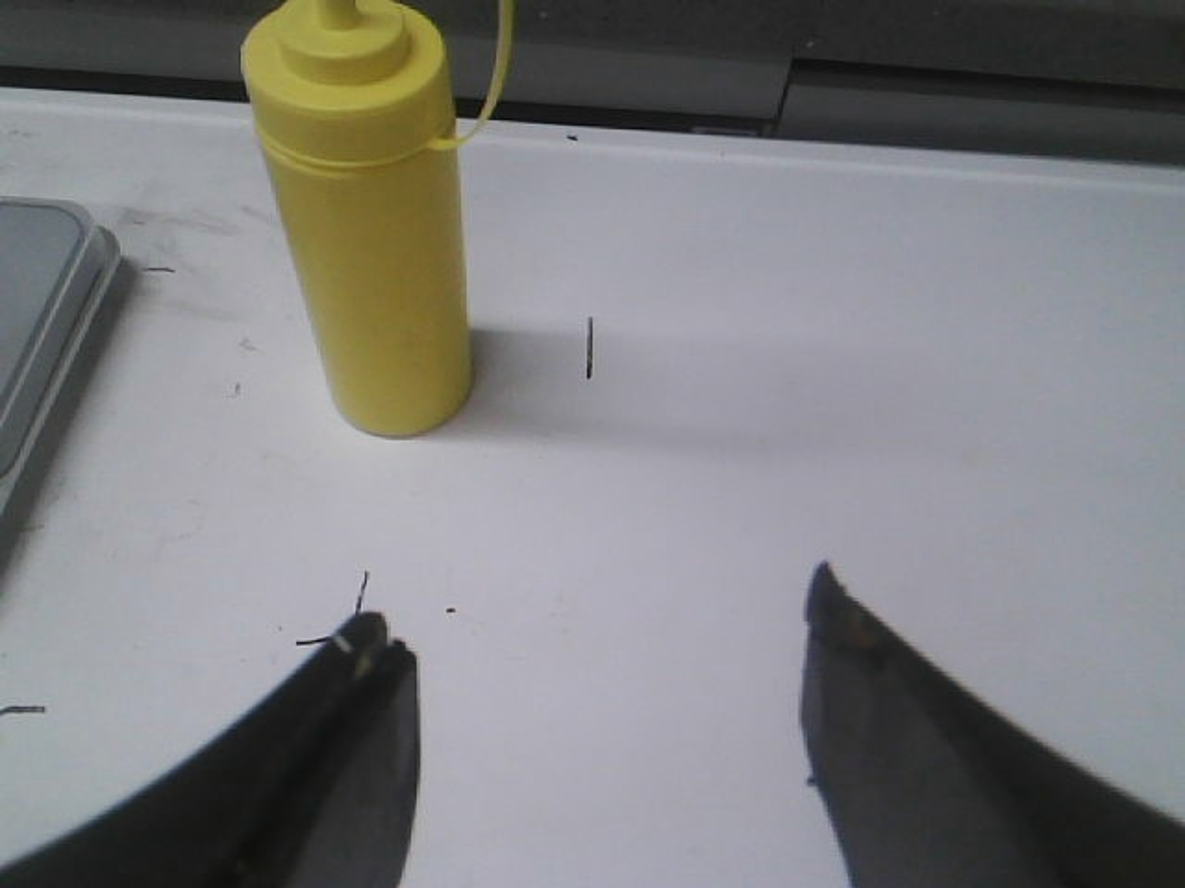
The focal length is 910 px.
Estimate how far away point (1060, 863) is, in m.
0.061
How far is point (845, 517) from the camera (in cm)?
38.3
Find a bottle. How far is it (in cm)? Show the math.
Position in the image: (365, 222)
Opposite edges: (287, 233), (460, 192)
Apparent span = sqrt((460 - 287)^2 + (233 - 192)^2) = 178 px
Real span ≈ 5.8 cm
Depth = focal length * real span / apparent span = 910 * 5.8 / 178 = 29.7 cm
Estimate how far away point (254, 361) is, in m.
0.410
